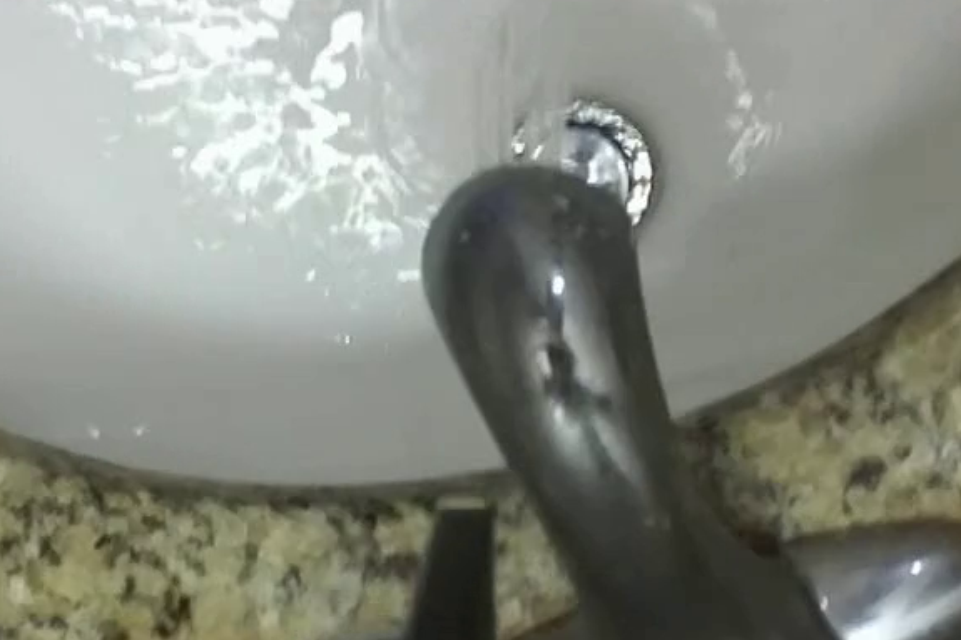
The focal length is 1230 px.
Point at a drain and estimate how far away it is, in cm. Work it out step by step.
Position in the image: (585, 141)
Edges: (542, 120), (654, 183)
Apparent size = sqrt((654 - 542)^2 + (183 - 120)^2) = 129 px
True size ≈ 3.0 cm
Distance = focal length * true size / apparent size = 1230 * 3.0 / 129 = 28.6 cm
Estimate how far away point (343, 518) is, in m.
0.30
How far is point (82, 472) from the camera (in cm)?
30.5
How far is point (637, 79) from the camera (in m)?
0.28
